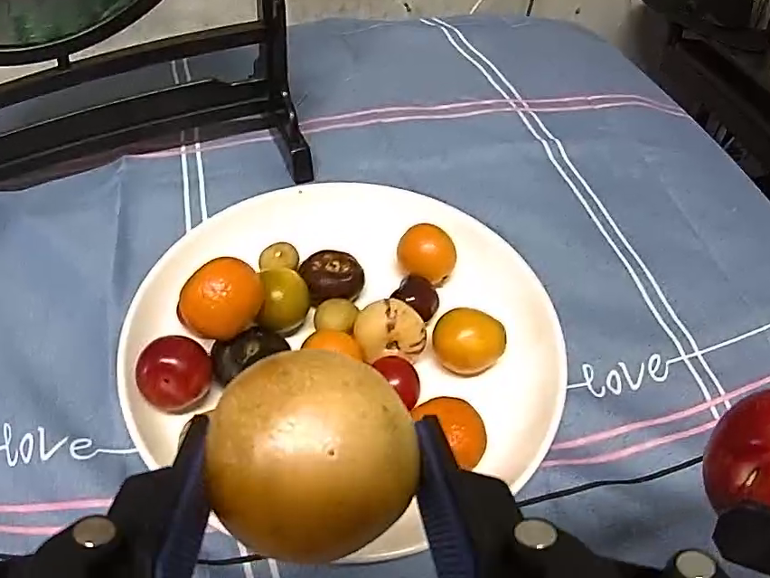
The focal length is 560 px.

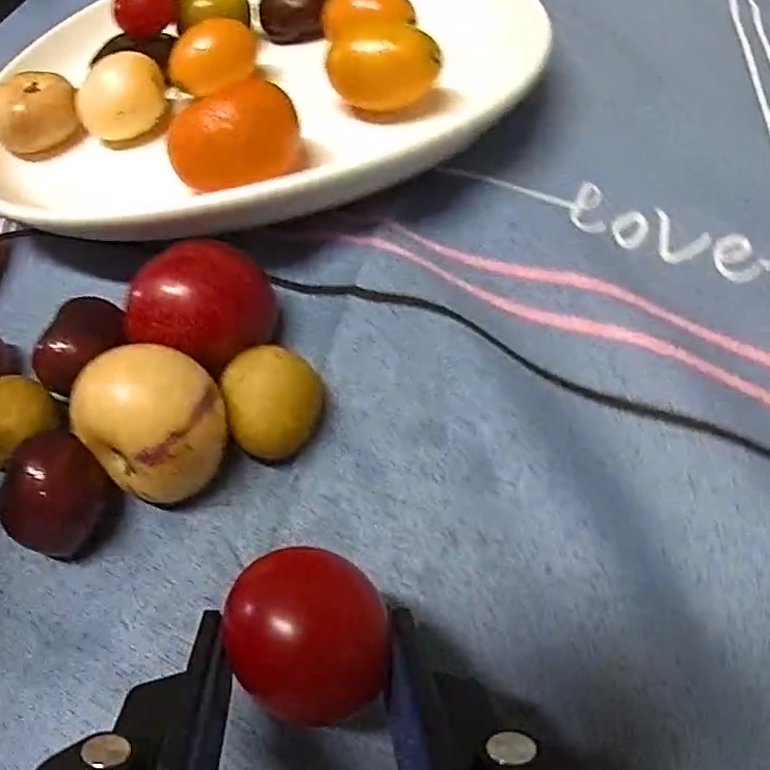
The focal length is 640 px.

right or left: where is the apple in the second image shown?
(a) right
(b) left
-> b
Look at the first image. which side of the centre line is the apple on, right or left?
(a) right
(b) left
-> a
